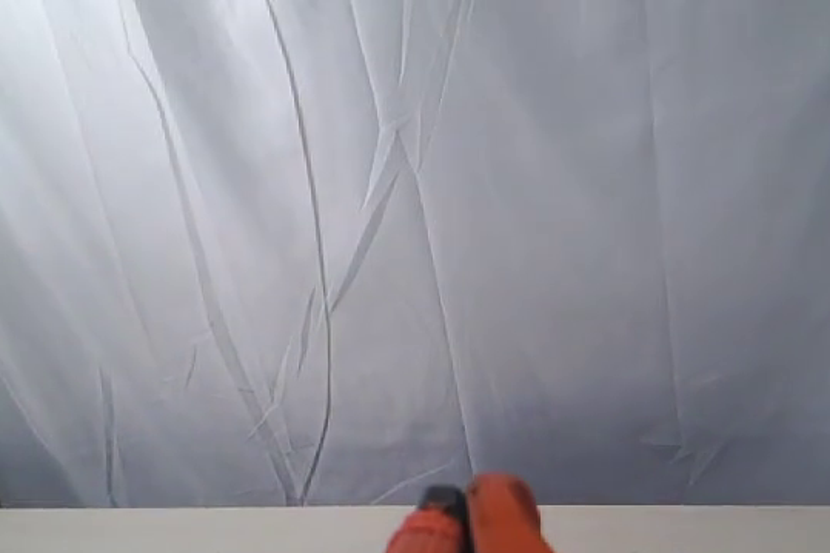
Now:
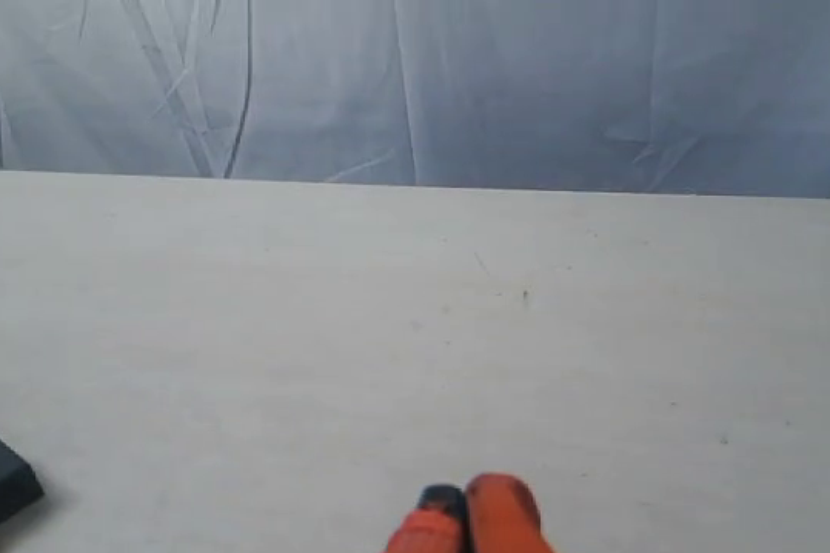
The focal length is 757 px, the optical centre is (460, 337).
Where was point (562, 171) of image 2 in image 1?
[606, 472]
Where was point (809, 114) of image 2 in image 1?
[821, 418]
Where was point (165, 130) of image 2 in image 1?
[254, 452]
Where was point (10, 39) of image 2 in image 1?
[128, 389]
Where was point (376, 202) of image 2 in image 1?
hidden
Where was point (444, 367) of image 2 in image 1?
out of view
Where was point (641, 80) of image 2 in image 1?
[666, 396]
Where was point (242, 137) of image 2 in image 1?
[321, 455]
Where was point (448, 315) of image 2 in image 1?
out of view
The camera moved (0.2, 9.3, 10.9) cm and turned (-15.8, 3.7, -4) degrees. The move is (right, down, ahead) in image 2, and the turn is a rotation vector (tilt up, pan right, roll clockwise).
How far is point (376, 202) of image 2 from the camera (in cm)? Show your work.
Match in image 1: hidden, so can't triangulate
Depth by eye ≈ 69.0 cm
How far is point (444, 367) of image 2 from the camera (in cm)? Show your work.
Match in image 1: out of view, so can't triangulate
Depth by eye ≈ 47.9 cm
